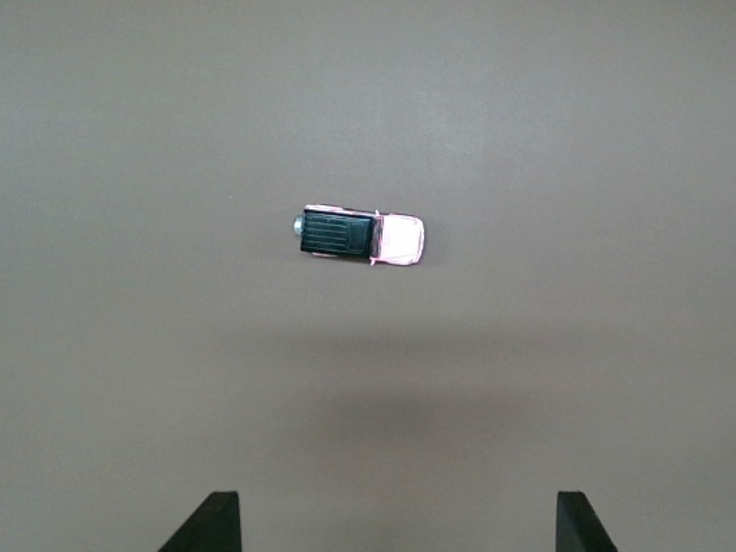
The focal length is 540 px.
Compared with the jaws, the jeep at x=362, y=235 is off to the left.
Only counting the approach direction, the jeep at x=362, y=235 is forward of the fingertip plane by 0.393 m.
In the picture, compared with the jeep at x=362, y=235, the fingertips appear lower.
